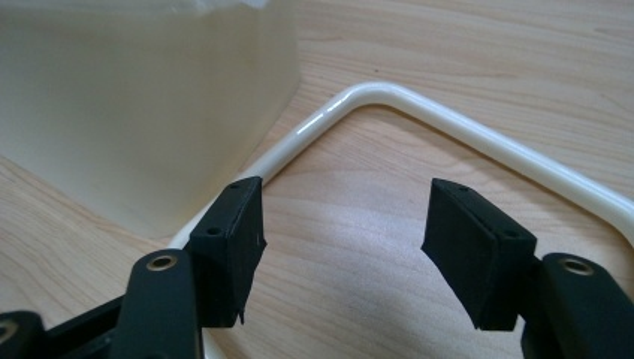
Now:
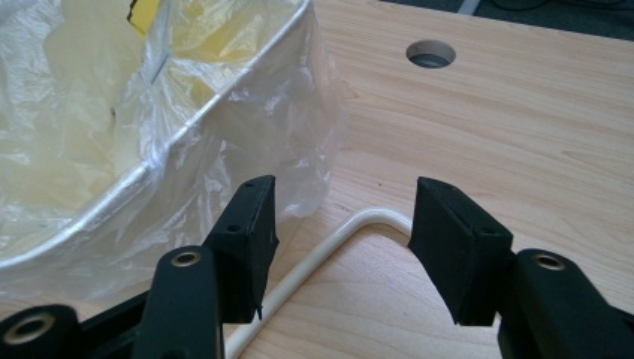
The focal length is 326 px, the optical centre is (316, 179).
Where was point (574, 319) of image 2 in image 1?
on the gripper
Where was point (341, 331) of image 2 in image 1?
[330, 223]
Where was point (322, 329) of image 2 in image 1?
[305, 222]
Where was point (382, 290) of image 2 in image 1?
[380, 177]
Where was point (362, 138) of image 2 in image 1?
[354, 27]
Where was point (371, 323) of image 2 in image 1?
[368, 213]
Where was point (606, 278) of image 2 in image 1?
out of view
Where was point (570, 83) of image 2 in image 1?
out of view
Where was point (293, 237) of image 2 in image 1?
[271, 127]
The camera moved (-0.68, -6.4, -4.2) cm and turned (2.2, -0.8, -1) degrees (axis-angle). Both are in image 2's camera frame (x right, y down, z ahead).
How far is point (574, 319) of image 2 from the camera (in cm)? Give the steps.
In image 1: it moves with the camera, so can't triangulate
Depth ≈ 5.4 cm
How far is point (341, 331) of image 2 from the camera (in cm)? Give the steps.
In image 1: (330, 223)
Lens distortion: small
With the camera's turn undone = (330, 223) rotated by (-2.2, 0.8, 1) degrees = (334, 236)
Disparity in y = 236 - 331 = -95 px
Pixels from centre = 236 - 179 = 57 px
Depth = (focal length * move down - pixels from centre * move ahead) / disparity = (326 * (-6.4) - 57 * (-4.2)) / (-95) = (-2086.4 - (-239.4)) / (-95) = -1847 / (-95) = 19.4 cm
